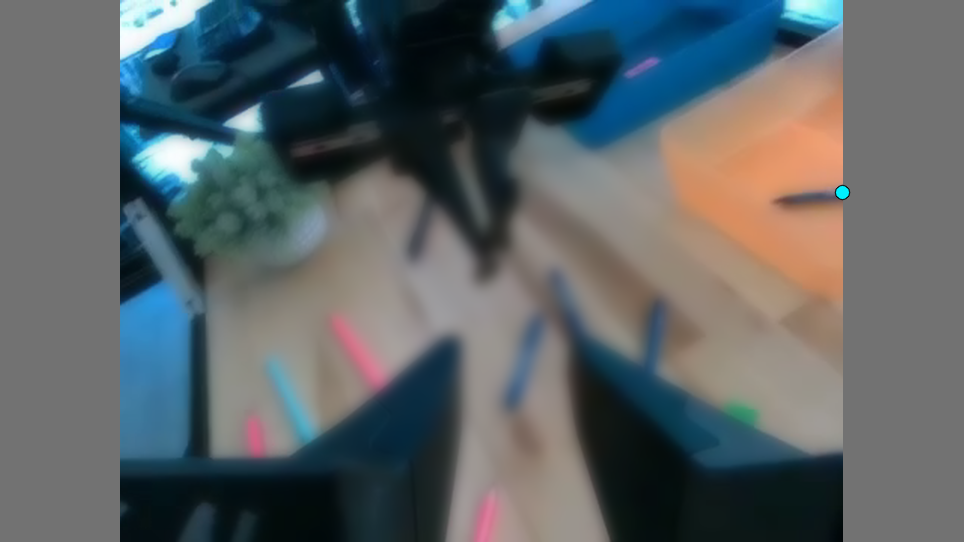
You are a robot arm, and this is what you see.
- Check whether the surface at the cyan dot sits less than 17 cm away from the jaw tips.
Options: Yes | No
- No
